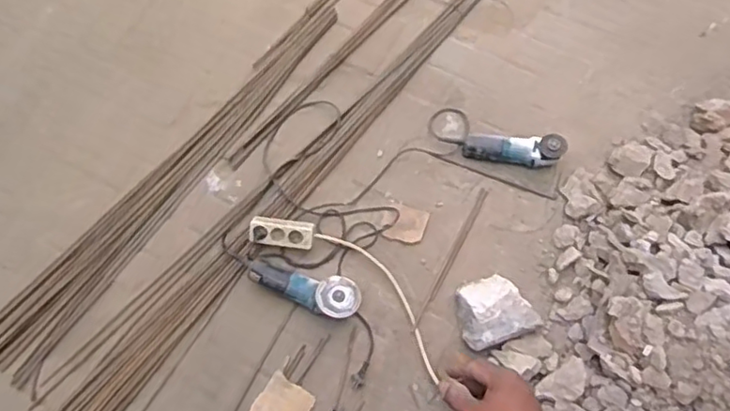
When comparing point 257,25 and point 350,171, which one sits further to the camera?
point 257,25

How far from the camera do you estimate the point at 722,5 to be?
1813mm

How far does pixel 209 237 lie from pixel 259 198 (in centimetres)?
16.3

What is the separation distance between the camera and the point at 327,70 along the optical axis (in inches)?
70.78

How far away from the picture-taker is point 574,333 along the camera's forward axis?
144.0 centimetres

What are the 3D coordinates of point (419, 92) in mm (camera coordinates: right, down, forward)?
(156, -322, 1771)

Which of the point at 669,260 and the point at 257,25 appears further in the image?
the point at 257,25

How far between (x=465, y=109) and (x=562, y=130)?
0.267 meters

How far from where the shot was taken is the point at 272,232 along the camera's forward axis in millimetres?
1556

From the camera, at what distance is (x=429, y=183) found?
5.442 ft

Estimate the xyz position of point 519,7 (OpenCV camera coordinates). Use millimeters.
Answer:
(465, -595, 1874)

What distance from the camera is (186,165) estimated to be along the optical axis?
169.0 cm

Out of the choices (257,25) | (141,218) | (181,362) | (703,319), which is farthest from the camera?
(257,25)

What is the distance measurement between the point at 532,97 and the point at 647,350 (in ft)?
2.525

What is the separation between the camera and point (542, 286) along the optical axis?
4.962ft

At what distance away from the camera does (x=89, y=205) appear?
1.661 m

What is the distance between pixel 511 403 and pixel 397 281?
1.004 metres

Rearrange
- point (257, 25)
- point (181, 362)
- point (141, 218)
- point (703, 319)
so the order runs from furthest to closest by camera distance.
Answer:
point (257, 25)
point (141, 218)
point (181, 362)
point (703, 319)

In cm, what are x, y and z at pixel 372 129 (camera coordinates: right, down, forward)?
(2.2, -21.1, 171.8)

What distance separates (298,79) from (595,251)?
93.2cm

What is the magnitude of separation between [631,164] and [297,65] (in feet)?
3.130

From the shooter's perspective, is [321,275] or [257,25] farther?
[257,25]

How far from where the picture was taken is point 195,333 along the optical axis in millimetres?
1515
